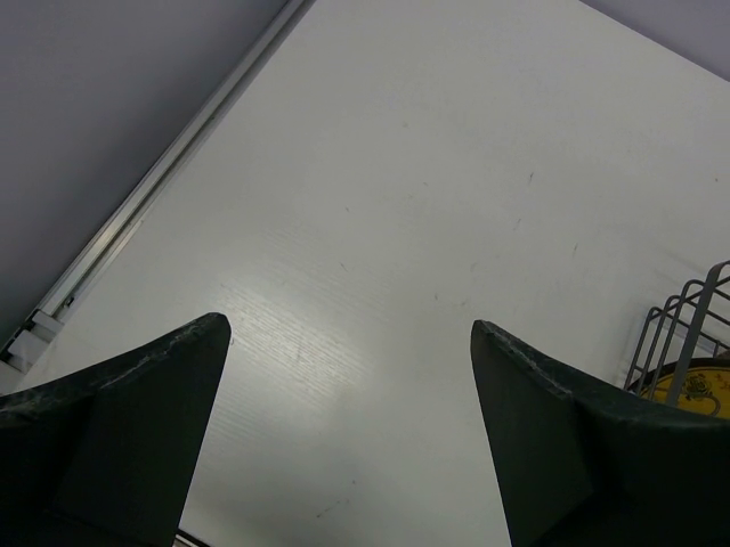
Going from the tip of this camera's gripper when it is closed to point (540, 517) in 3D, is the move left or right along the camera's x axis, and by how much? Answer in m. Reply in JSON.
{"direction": "right", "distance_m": 0.042}

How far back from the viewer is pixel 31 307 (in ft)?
1.247

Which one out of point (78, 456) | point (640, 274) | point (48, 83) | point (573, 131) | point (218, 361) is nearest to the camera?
point (78, 456)

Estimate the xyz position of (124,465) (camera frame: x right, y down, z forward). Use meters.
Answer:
(-0.048, 0.037, 0.088)

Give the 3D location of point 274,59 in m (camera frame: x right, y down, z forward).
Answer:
(-0.093, -0.224, 0.457)

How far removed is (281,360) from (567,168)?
352 millimetres

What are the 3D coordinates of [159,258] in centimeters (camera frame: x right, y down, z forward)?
(-17.9, -1.7, 38.8)

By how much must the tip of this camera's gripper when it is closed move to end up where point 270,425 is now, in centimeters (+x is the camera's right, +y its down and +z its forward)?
(-7.1, 10.4, 21.5)

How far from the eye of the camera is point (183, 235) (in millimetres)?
396

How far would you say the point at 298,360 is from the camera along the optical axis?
0.381 metres

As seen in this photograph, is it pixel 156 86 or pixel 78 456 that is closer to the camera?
pixel 78 456

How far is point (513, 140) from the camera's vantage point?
470 millimetres

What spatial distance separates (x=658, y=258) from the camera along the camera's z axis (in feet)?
1.500

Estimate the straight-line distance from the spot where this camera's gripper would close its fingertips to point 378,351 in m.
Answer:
0.248

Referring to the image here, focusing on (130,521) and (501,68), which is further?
(501,68)

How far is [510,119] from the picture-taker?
47.7cm

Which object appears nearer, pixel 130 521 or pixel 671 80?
pixel 130 521

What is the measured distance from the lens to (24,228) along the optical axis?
1.138ft

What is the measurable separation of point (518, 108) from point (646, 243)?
0.638ft

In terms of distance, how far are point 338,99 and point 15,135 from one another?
27.3 cm

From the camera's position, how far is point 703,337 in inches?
17.23

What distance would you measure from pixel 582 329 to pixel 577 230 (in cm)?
10.2

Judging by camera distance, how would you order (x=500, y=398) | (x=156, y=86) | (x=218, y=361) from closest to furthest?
(x=500, y=398), (x=218, y=361), (x=156, y=86)

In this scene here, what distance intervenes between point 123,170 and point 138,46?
10.8 cm

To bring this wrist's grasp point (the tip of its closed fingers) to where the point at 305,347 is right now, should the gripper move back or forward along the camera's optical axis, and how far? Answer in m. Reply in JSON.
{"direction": "forward", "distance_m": 0.235}

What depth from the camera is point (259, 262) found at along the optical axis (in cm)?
39.9

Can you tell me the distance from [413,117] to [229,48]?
7.88 inches
